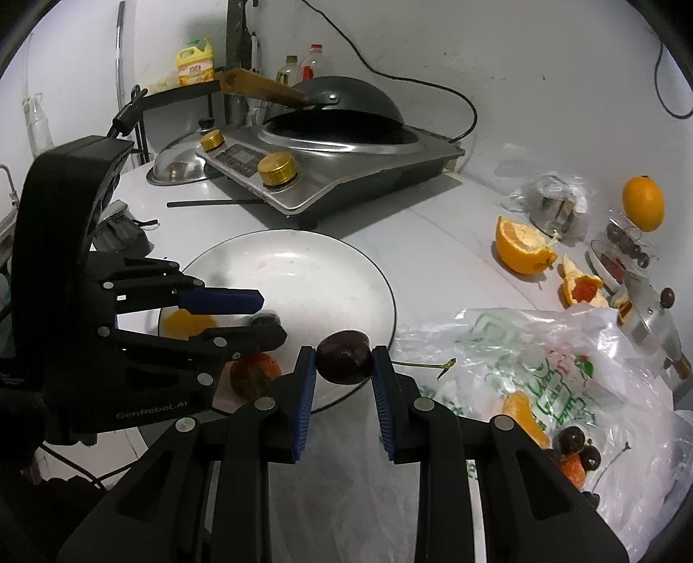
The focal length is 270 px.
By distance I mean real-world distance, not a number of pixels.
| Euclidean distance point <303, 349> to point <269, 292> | 124 mm |
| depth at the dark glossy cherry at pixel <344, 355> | 116 mm |
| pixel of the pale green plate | No pale green plate visible |
